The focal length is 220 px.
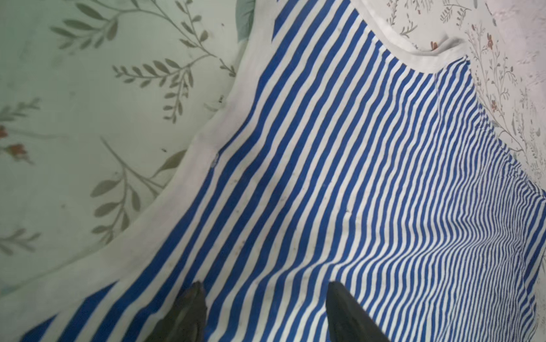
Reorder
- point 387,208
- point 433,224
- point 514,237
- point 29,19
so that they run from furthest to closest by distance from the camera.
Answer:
point 514,237 > point 433,224 > point 387,208 > point 29,19

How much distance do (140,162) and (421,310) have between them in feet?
0.73

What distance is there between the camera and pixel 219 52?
0.10 m

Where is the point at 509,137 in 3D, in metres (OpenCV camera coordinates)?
(0.306, -0.041, 0.287)

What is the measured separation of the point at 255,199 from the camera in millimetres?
111

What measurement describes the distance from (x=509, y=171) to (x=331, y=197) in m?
0.30

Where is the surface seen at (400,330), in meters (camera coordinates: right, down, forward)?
(0.095, 0.111, 0.164)

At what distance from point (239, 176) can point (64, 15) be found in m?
0.09

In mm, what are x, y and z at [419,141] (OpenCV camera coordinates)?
(123, -23, 185)

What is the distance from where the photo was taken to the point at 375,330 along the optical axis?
2.61 inches

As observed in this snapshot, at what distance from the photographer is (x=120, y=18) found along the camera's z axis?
86mm

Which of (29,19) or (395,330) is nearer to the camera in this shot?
(29,19)

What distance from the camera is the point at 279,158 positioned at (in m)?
0.12

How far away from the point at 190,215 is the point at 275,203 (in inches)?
1.68

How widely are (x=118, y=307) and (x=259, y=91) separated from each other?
0.11 metres

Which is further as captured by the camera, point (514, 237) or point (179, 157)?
point (514, 237)

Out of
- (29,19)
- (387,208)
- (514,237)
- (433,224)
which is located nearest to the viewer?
(29,19)

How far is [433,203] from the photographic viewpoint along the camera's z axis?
0.630 ft

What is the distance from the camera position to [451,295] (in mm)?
201

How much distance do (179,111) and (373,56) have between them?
5.65 inches

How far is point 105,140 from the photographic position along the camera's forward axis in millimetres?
82

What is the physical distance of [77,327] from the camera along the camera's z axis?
76mm
